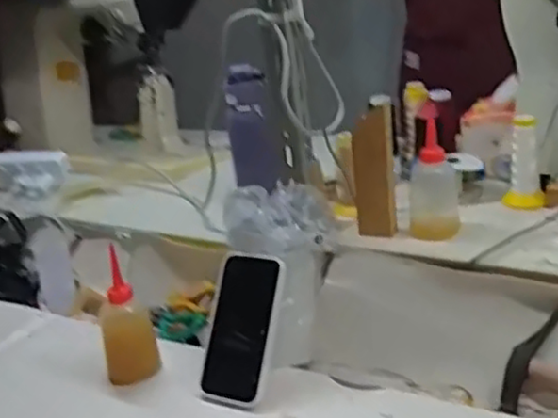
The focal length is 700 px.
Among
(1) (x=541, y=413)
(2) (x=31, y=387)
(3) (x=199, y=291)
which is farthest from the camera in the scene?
(3) (x=199, y=291)

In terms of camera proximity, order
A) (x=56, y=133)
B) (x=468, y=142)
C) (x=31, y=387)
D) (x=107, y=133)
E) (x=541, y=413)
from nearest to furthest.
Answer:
(x=541, y=413) → (x=31, y=387) → (x=468, y=142) → (x=56, y=133) → (x=107, y=133)

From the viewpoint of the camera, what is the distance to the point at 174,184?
4.119 ft

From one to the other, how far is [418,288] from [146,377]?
349 millimetres

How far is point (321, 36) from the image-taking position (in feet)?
8.670

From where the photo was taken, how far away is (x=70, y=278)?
1.083 metres

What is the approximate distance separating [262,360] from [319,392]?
83 mm

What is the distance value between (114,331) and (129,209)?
1.430 ft

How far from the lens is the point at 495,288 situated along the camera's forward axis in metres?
0.803

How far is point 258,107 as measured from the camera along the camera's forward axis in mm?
1068

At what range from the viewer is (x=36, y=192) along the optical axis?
1326mm

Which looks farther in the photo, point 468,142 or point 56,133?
point 56,133

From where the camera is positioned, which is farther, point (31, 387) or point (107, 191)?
point (107, 191)

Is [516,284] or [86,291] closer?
[516,284]

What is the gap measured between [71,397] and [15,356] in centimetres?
15.2

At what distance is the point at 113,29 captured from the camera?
54.97 inches

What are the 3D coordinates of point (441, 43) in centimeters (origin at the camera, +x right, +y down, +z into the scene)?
(42.7, -43.5, 183.2)

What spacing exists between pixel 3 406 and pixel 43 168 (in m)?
0.614

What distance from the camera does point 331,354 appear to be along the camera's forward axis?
2.885 feet

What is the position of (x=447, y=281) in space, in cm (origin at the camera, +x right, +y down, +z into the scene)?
(20.1, 8.6, 83.4)

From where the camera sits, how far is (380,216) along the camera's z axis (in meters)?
0.914

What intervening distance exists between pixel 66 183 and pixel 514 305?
33.72 inches

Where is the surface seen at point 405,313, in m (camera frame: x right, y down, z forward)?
(0.155, 0.128, 0.853)
